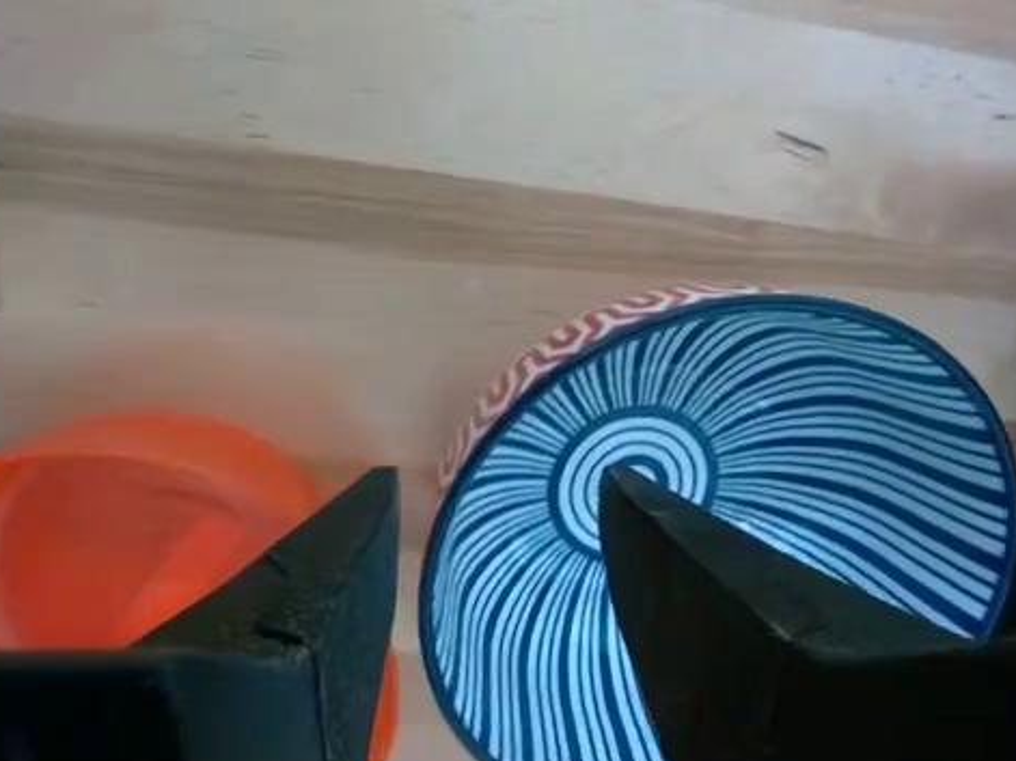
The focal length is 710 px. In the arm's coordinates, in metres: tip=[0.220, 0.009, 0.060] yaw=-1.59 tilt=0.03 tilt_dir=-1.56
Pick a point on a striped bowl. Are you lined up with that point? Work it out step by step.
Striped bowl: pixel (771, 399)
Spot straight below the gripper: (480, 358)
Gap right in the picture: about 0.067 m
Gap up in the picture: about -0.004 m
Picture right, in the arm's axes = (cos(yaw), sin(yaw)) = (cos(-1.59), sin(-1.59)) = (-0.019, -1.000)
Picture up, in the arm's axes = (-sin(yaw), cos(yaw)) = (1.000, -0.019)
Move = gap right * picture right + gap up * picture up = 0.067 * (-0.019, -1.000) + (-0.004) * (1.000, -0.019) = (-0.005, -0.067) m
New position = tip + move = (0.220, 0.009) + (-0.005, -0.067) = (0.215, -0.058) m
Length of the move = sqrt((-0.005)^2 + (-0.067)^2) = 0.067 m
Lined up (within 0.02 m)? 0.067 >= 0.02, so no
